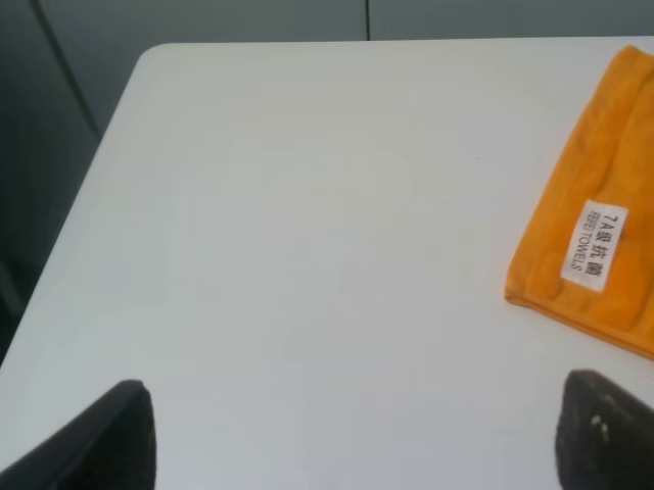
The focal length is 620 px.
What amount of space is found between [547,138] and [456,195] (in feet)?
0.35

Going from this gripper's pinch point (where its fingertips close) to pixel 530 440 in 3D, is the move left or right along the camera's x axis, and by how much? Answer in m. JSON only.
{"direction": "right", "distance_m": 0.116}

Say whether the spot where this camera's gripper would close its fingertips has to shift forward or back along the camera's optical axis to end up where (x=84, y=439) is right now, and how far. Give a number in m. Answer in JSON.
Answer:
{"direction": "back", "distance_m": 0.028}

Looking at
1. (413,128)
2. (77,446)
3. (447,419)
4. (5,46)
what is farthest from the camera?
(5,46)

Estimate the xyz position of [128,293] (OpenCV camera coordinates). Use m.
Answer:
(-0.148, 0.032, 0.452)

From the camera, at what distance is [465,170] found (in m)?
0.52

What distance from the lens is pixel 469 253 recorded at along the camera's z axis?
0.47 meters

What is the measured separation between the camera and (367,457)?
373 mm

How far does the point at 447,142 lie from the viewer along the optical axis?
53.9 cm

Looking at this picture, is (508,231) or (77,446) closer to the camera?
(77,446)

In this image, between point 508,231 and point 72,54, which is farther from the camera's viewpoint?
point 72,54

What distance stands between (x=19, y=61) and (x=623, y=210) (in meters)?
0.74

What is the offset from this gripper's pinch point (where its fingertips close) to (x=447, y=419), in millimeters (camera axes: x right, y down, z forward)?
(68, 76, 263)

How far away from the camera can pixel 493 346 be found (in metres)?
0.42

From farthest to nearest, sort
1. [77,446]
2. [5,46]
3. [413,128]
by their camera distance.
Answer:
[5,46]
[413,128]
[77,446]

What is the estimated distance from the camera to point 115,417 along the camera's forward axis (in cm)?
10.3

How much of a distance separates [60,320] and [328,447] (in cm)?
21.1

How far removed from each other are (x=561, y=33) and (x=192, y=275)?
0.53 meters

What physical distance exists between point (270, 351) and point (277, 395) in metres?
0.03

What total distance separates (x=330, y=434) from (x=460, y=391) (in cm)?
8.7

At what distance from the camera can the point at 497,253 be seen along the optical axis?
46.4 centimetres

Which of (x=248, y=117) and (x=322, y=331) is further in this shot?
(x=248, y=117)

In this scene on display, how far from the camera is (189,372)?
1.352ft

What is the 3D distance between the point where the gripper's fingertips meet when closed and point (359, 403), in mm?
280

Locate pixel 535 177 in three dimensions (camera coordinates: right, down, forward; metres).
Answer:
(0.166, -0.059, 0.510)

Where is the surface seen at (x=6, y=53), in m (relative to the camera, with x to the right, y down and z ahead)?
(-0.414, -0.248, 0.794)

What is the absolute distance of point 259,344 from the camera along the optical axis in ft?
1.39
